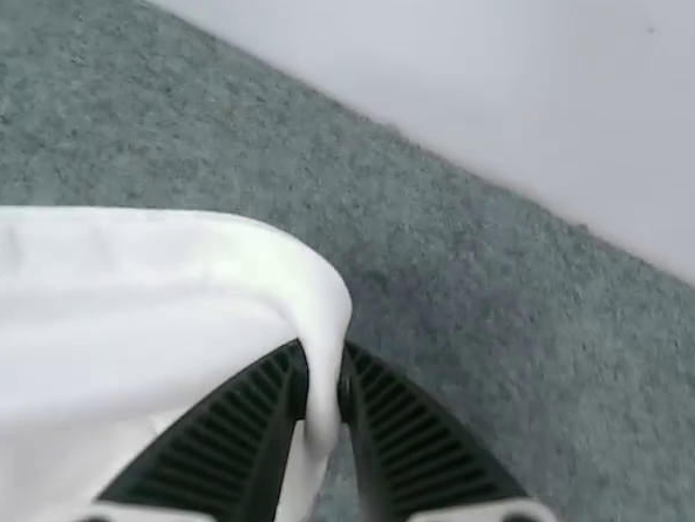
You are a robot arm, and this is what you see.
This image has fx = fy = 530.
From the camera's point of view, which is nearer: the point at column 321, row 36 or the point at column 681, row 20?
the point at column 681, row 20
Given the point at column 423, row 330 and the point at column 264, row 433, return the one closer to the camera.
the point at column 264, row 433
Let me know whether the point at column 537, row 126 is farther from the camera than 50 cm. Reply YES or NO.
NO
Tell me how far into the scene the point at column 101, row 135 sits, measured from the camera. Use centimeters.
28.2 cm
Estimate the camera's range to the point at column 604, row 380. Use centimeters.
31.3 cm
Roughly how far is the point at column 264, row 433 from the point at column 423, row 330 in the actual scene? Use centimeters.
20.3 cm
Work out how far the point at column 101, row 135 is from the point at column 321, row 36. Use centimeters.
12.9 cm
